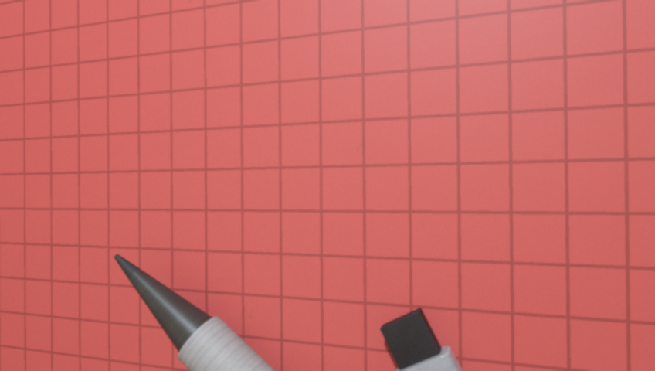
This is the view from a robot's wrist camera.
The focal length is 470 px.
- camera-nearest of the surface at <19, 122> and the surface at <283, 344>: the surface at <283, 344>
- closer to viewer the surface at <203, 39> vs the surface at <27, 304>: the surface at <203, 39>
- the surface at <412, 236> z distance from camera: 13.1 cm
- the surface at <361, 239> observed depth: 13.6 cm
